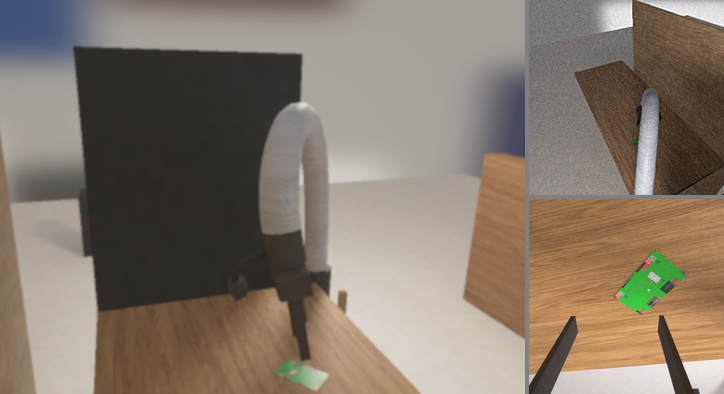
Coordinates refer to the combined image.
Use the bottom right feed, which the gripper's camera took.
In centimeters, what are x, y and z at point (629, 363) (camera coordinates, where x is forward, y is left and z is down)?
(31.5, -0.6, 13.4)

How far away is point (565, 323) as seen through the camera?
0.259m

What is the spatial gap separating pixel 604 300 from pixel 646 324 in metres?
0.078

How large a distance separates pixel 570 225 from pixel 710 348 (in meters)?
0.285

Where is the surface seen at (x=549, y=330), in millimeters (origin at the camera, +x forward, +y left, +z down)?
(270, 130, 57)

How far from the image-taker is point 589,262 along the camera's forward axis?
195 mm

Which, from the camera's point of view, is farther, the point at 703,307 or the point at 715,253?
the point at 703,307

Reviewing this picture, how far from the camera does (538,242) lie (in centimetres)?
18.4

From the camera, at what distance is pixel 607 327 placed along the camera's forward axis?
26.0 cm

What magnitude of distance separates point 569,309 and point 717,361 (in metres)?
1.948

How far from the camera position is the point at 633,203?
0.511 ft

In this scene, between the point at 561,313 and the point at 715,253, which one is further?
the point at 561,313

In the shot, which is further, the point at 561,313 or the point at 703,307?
the point at 561,313

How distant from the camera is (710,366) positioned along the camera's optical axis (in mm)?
1771

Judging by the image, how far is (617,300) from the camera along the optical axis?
8.83 inches

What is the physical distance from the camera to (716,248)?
17.6cm

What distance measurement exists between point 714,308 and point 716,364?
1.907 meters
